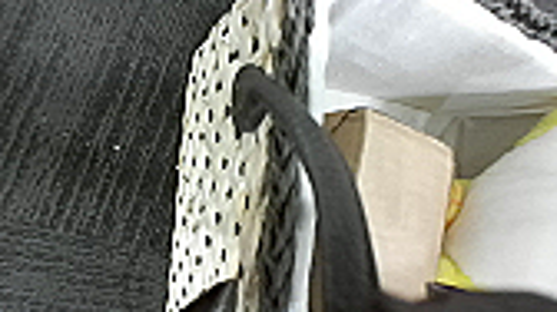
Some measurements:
Operator: camera to the woven basket at (217,167) distance pls
Give it in cm. Answer in a sentence.
Robot: It's 17.2 cm away.
Operator: camera to the spot at pixel (508,194) distance pls
Give it in cm. Answer in a sentence.
Robot: It's 22.1 cm away.
Operator: camera to the spot at pixel (475,84) distance pls
Give it in cm. Answer in a sentence.
Robot: It's 25.4 cm away.
Operator: camera to the spot at pixel (369,180) distance pls
Give it in cm. Answer in a sentence.
Robot: It's 15.2 cm away.
Operator: camera to the spot at pixel (552,273) distance pls
Give it in cm. Answer in a sentence.
Robot: It's 17.4 cm away.
Operator: camera to the spot at pixel (502,207) distance pls
Give it in cm. Answer in a sentence.
Robot: It's 21.6 cm away.
Operator: ok so the spot at pixel (309,71) and the spot at pixel (71,174), which one is further away from the camera in this shot
Answer in a sentence.
Robot: That would be the spot at pixel (71,174).
